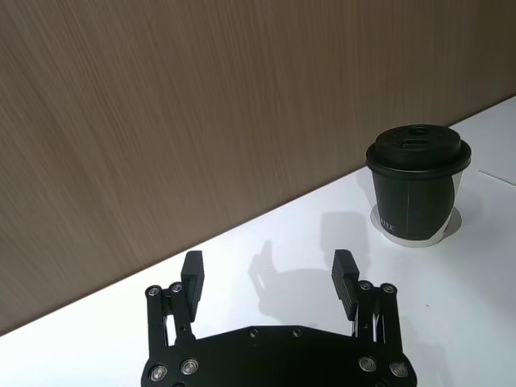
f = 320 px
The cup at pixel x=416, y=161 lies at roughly 272 millimeters from the camera.
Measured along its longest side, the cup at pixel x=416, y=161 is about 122 millimeters.
